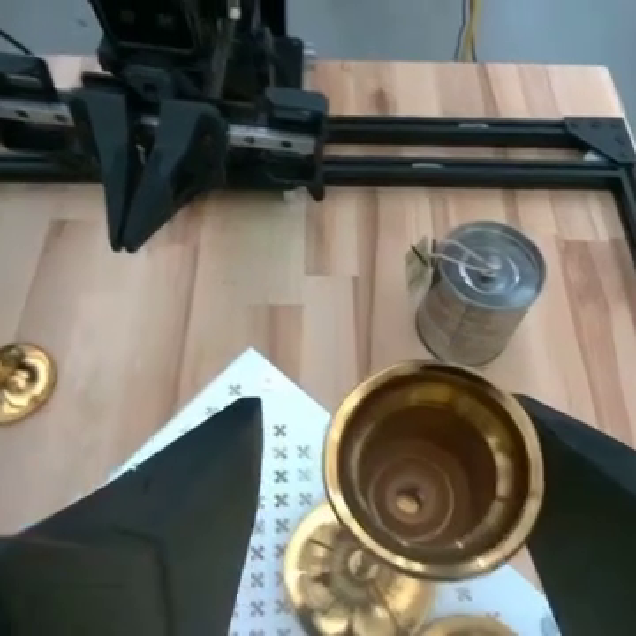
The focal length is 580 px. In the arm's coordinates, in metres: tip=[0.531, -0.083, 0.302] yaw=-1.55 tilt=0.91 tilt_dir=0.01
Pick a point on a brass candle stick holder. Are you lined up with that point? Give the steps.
Brass candle stick holder: at (424, 520)
Where the gripper would land, going straight down: (386, 417)
Offset right in the image ≈ 0.005 m
Offset up in the image ≈ -0.021 m
Image right, in the arm's axes = (cos(yaw), sin(yaw)) = (cos(-1.55), sin(-1.55)) = (0.021, -1.000)
Image up, in the arm's axes = (-sin(yaw), cos(yaw)) = (1.000, 0.021)
Move = offset right · image right + offset up · image up = 0.005 · (0.021, -1.000) + (-0.021) · (1.000, 0.021) = (-0.021, -0.005) m
Goal = tip + move = (0.531, -0.083) + (-0.021, -0.005) = (0.510, -0.088) m
Distance to move = √((-0.021)² + (-0.005)²) = 0.022 m
Lined up (within 0.02 m)? 0.022 ≥ 0.02, so no
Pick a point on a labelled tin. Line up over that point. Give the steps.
Labelled tin: at (486, 281)
Where the gripper would land, going straight down: (386, 417)
Offset right in the image ≈ 0.100 m
Offset up in the image ≈ 0.188 m
Image right, in the arm's axes = (cos(yaw), sin(yaw)) = (cos(-1.55), sin(-1.55)) = (0.021, -1.000)
Image up, in the arm's axes = (-sin(yaw), cos(yaw)) = (1.000, 0.021)
Move = offset right · image right + offset up · image up = 0.100 · (0.021, -1.000) + 0.188 · (1.000, 0.021) = (0.190, -0.096) m
Goal = tip + move = (0.531, -0.083) + (0.190, -0.096) = (0.721, -0.179) m
Distance to move = √(0.190² + (-0.096)²) = 0.213 m
Lined up to begin with (within 0.02 m)? 0.213 ≥ 0.02, so no
